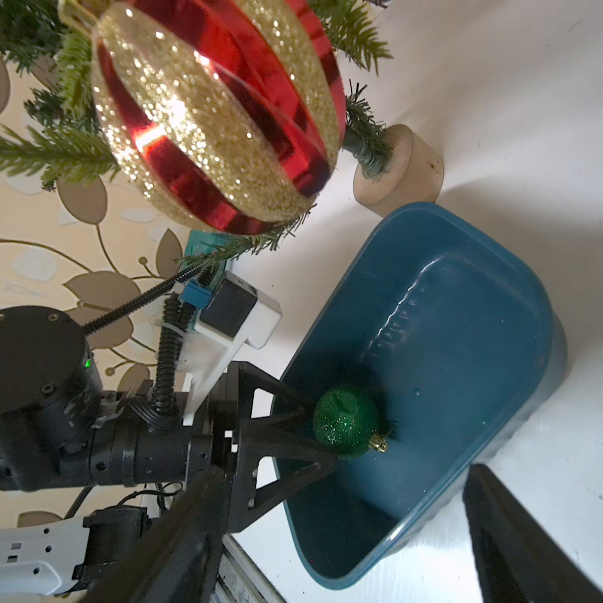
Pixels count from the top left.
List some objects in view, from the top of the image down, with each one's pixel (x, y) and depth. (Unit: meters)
1. red gold striped ornament: [228, 116]; 0.086 m
2. blue plastic bin: [456, 341]; 0.264 m

